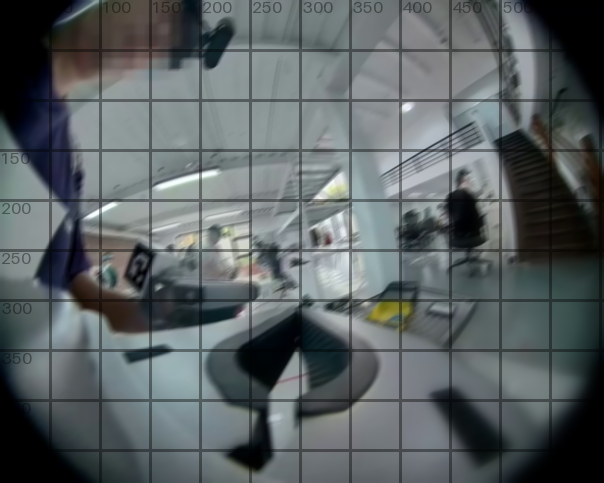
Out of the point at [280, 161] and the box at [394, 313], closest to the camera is the box at [394, 313].
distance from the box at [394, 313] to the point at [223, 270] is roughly 6.4 ft
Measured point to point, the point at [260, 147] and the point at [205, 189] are 6.2 ft apart.
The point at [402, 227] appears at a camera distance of 13.3 ft.
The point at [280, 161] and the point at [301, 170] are 4.5 ft apart.
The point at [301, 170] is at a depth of 4.7 ft.
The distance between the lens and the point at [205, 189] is 10.0 ft.
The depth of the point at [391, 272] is 3.3 ft.
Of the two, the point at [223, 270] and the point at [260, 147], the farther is the point at [260, 147].
